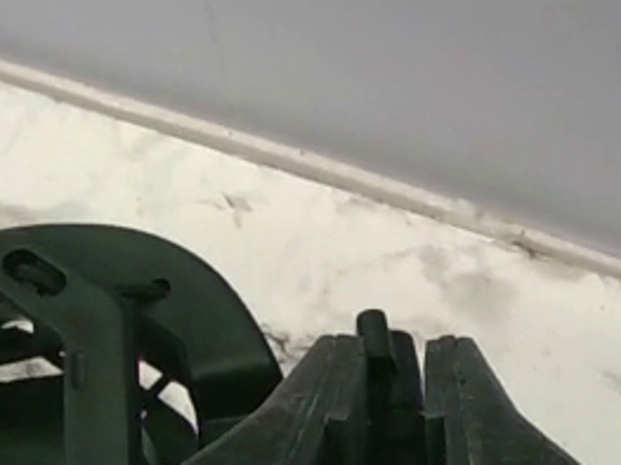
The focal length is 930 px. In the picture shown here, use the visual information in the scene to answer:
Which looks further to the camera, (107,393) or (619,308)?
(619,308)

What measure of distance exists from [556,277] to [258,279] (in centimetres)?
12.1

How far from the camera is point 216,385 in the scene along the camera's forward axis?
0.479 feet

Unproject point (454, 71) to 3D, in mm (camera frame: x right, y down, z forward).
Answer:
(52, -58, 333)

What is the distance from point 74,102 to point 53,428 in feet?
0.954

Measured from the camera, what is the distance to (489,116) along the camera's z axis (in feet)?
1.127

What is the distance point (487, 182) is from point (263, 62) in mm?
104

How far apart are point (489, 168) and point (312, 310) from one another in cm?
9.1

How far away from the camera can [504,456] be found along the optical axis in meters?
0.091

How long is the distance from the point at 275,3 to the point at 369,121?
0.064 meters

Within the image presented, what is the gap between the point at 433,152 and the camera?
379 mm

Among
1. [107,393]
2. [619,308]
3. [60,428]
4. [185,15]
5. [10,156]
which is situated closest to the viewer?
[107,393]

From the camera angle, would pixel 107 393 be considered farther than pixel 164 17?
No

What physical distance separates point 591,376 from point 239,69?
0.190 metres

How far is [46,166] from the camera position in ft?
1.419

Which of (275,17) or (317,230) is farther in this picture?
(317,230)

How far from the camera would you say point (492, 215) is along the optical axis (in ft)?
1.263

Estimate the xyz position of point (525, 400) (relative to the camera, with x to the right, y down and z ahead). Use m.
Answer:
(0.081, 0.063, 0.340)

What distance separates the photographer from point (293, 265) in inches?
15.21

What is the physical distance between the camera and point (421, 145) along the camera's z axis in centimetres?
38.0

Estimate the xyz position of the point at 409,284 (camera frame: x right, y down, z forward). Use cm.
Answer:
(4.0, 2.1, 37.3)

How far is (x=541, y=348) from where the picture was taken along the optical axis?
350 mm

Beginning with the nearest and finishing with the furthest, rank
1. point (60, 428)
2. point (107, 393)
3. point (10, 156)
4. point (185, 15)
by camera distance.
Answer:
1. point (107, 393)
2. point (60, 428)
3. point (185, 15)
4. point (10, 156)
